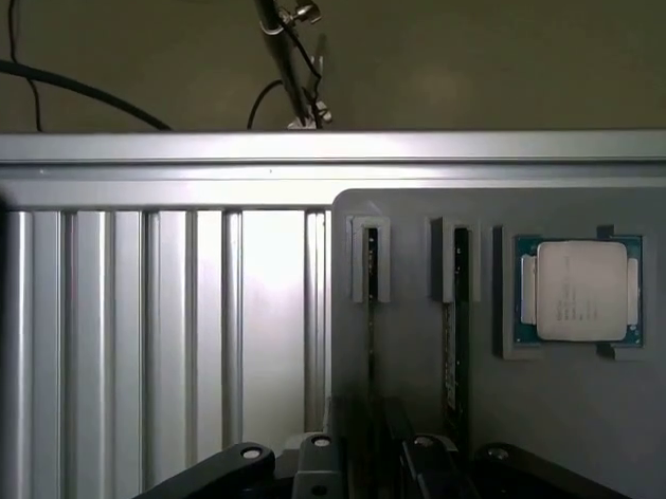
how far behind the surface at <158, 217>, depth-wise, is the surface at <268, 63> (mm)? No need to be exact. 864 mm.
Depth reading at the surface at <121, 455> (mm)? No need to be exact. 198 mm.
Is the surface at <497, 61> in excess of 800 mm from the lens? Yes.
